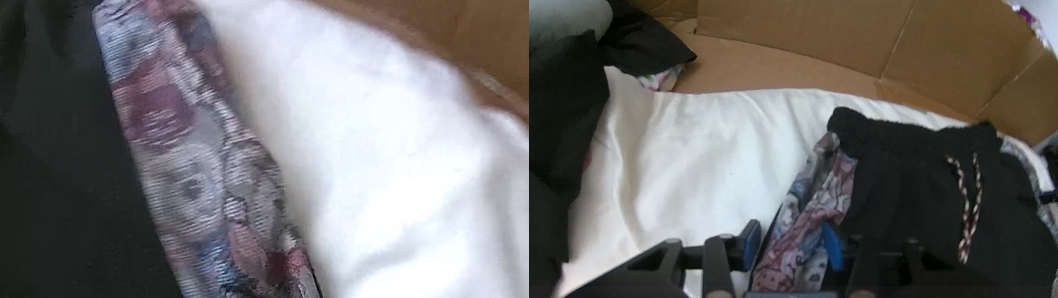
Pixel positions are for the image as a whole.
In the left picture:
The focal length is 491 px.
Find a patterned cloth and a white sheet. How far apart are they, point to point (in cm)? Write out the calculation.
Patterned cloth: pixel (219, 166), depth ≈ 15.6 cm
White sheet: pixel (422, 186), depth ≈ 17.6 cm
Gap in the image plane ≈ 7.0 cm
Depth gap = 17.6 − 15.6 = 2.0 cm
Total distance = √(gap in the image plane² + depth gap²) = √(7.0² + 2.0²) = 7.3 cm
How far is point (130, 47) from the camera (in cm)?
17.4
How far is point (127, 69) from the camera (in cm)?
17.1
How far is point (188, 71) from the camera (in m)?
0.169
